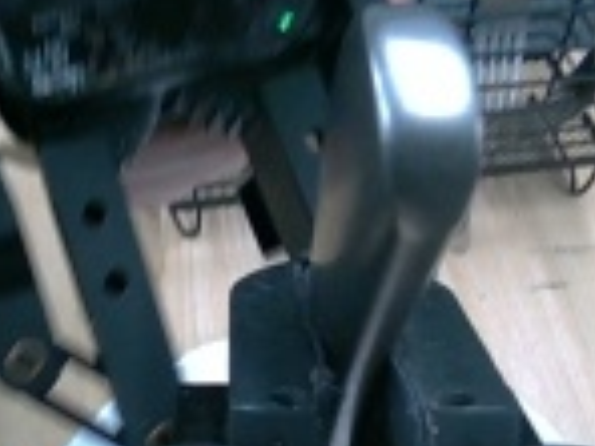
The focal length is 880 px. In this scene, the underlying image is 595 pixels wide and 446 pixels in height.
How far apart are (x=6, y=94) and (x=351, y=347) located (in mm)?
71

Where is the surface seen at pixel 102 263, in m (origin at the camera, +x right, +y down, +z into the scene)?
(-0.028, 0.006, 0.125)

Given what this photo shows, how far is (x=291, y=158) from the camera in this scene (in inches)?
5.68

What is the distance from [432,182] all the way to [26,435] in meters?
0.304

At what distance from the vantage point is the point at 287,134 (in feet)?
0.471

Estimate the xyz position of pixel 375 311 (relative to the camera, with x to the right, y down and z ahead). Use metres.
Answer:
(0.007, 0.008, 0.077)

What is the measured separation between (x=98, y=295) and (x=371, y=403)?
0.166 feet

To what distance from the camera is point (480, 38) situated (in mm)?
428

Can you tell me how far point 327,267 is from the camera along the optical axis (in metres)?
0.083

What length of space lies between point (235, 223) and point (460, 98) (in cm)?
35.3

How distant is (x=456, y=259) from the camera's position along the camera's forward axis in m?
0.400

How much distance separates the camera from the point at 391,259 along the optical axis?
2.75 inches

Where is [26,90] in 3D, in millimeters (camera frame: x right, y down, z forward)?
(-39, -19, 124)

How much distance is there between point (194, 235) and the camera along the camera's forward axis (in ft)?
1.336

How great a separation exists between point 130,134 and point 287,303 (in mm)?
45

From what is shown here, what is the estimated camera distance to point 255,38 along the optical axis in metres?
0.135

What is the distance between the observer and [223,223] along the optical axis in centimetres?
41.3
